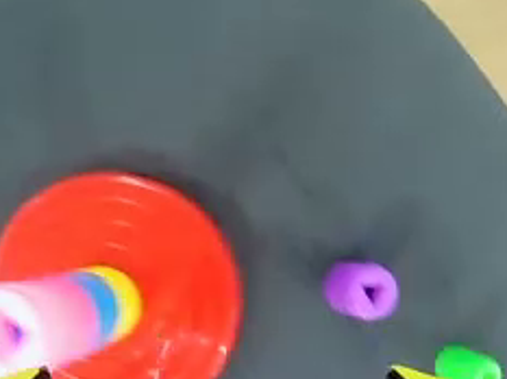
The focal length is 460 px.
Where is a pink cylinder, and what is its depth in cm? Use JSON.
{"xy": [22, 325], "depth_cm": 14.0}
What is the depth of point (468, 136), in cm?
31.6
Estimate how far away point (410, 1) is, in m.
0.327
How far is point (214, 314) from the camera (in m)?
0.278
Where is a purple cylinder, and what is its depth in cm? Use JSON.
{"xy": [360, 288], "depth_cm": 25.3}
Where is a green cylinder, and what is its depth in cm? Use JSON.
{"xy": [462, 364], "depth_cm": 27.2}
